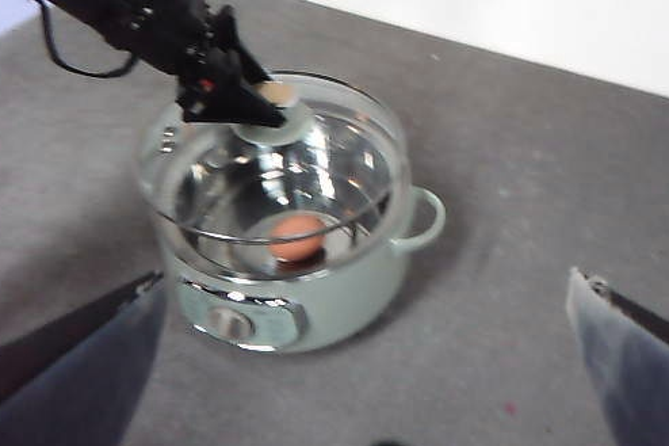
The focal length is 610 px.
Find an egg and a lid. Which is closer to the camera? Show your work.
Egg: at (298, 250), depth ≈ 60.2 cm
Lid: at (290, 199), depth ≈ 67.3 cm
Comparison: 60.2 < 67.3
Closer to the camera: egg
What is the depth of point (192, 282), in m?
0.517
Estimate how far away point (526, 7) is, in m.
0.877
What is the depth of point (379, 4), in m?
0.984
